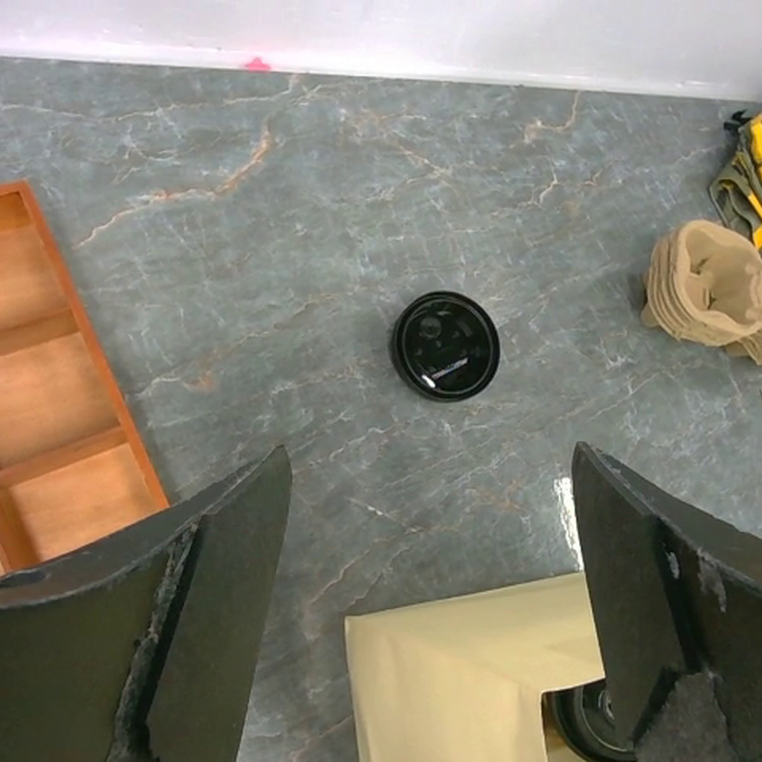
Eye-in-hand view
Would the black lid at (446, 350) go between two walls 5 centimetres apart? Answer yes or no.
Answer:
No.
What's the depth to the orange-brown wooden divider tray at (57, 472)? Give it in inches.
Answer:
15.9
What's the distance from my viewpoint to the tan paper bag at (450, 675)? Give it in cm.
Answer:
27.1
